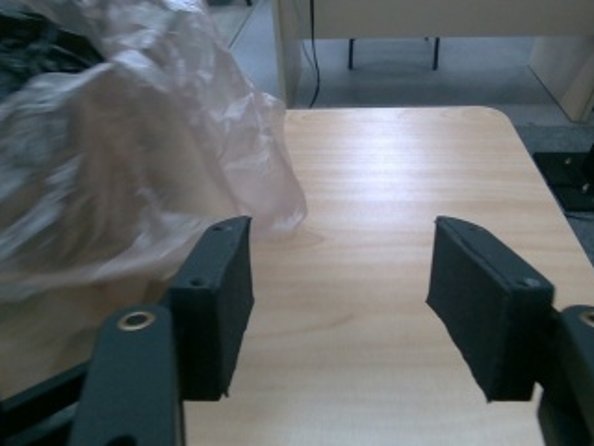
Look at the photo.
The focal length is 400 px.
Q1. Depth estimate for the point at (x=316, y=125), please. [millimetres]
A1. 398 mm

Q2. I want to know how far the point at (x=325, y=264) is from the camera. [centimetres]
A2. 26.6 cm

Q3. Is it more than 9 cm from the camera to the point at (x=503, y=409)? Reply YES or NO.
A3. YES

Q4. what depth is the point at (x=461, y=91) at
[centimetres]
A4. 174.0 cm

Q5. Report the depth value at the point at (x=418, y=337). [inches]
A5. 8.7 in

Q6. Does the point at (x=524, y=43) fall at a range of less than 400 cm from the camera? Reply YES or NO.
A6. YES

